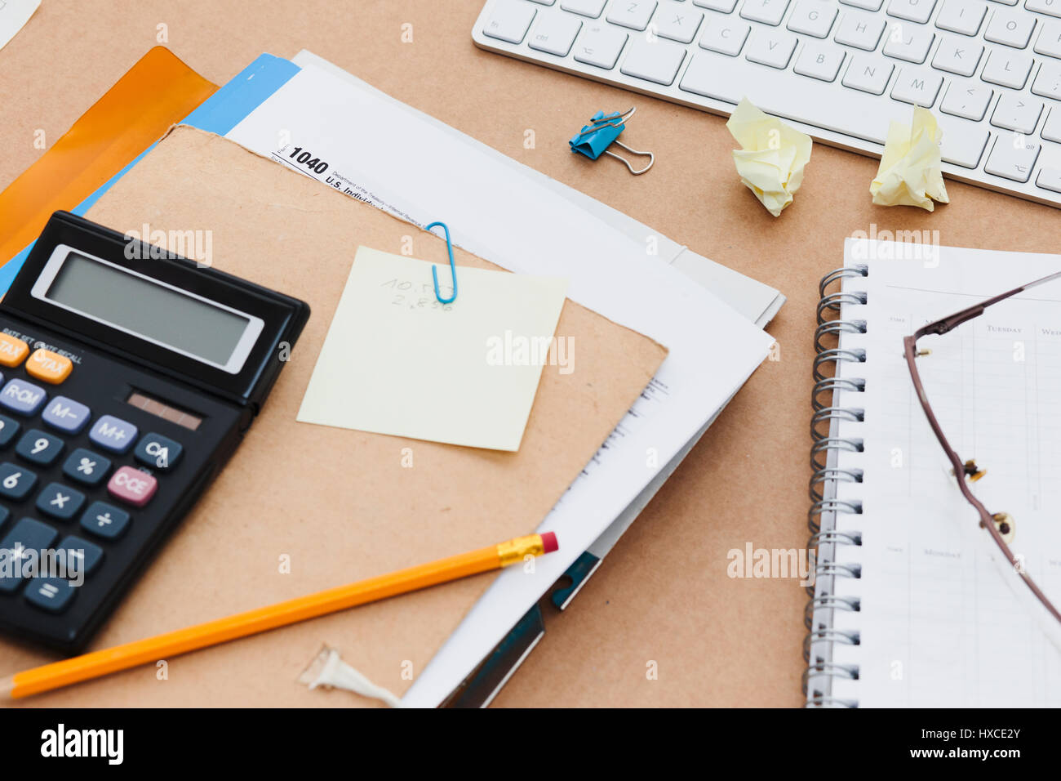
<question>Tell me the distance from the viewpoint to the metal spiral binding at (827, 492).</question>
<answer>41.7 cm.</answer>
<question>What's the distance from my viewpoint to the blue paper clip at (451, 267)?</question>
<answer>Looks like 43.2 cm.</answer>
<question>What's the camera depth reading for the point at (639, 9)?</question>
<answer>I'd say 49.0 cm.</answer>
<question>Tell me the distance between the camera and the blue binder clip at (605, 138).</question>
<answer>Estimated at 47.7 cm.</answer>
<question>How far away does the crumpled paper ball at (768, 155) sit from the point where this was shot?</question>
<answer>The depth is 46.2 cm.</answer>
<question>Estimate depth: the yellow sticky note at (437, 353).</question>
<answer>That's 41.9 cm.</answer>
